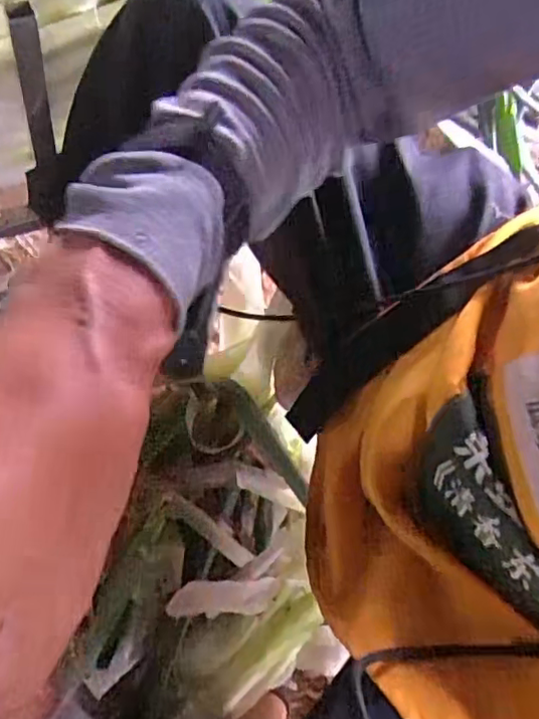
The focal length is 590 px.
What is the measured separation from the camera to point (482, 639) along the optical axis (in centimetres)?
36.8

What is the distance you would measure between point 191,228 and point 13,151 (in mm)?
514

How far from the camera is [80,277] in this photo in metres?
0.172

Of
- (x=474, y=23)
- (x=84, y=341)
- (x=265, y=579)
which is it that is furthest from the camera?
(x=265, y=579)

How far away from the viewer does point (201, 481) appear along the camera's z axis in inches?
23.57

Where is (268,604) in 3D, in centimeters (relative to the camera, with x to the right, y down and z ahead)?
(-0.7, 23.6, 62.0)

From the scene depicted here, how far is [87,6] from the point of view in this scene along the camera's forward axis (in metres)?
0.508

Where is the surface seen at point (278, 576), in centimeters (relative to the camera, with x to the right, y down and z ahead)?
(0.2, 21.5, 63.6)

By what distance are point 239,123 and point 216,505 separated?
1.410 feet

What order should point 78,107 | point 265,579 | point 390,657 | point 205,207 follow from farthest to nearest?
point 265,579, point 78,107, point 390,657, point 205,207

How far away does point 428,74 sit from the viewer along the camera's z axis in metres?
0.283

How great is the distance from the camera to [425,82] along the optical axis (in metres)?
0.287

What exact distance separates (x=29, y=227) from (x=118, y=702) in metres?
0.493

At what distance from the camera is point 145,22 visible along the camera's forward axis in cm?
44.2

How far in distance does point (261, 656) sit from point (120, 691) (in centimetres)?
13.5

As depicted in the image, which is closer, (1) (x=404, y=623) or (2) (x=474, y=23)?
(2) (x=474, y=23)

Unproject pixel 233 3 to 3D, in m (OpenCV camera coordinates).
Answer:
(-0.029, -0.282, 0.436)

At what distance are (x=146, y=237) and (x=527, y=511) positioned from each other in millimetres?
261

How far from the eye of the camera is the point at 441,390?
0.380 m

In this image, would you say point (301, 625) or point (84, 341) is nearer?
point (84, 341)

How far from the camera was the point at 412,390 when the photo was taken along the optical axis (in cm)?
40.0

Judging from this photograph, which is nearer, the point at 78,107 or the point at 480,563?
the point at 480,563

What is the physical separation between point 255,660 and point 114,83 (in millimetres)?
565
